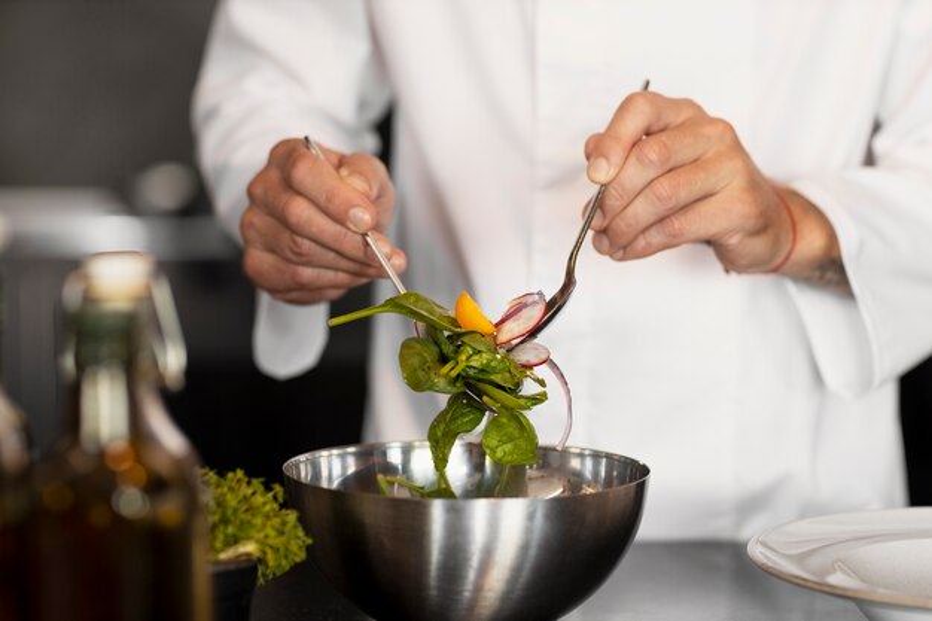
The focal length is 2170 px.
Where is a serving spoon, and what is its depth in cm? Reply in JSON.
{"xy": [569, 267], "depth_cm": 135.0}
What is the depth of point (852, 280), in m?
1.56
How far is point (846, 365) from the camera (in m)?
1.61
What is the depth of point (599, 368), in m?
1.64
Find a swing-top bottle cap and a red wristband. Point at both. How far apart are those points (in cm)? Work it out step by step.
Swing-top bottle cap: pixel (118, 276), depth ~ 89.4 cm
Red wristband: pixel (791, 234), depth ~ 151.1 cm
Gap in the image plane ~ 37.2 cm
Depth gap = 151.1 - 89.4 = 61.7 cm
Distance = sqrt(gap in the image plane**2 + depth gap**2) = sqrt(37.2**2 + 61.7**2) = 72.0 cm
